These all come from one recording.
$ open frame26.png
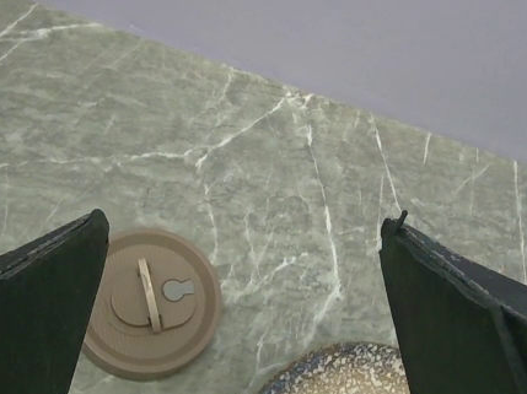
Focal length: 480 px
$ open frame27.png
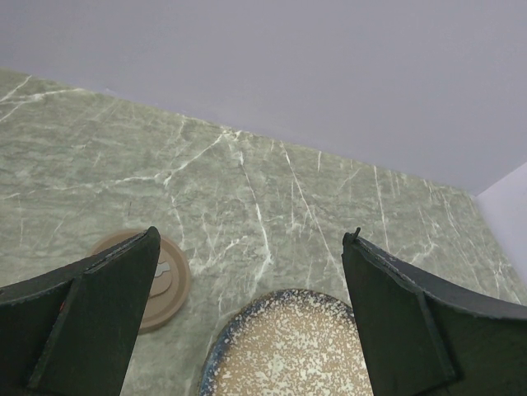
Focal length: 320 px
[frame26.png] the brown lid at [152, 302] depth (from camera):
36.0 cm
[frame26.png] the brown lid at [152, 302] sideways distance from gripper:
left by 7.6 cm
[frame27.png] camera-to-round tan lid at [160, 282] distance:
35.6 cm
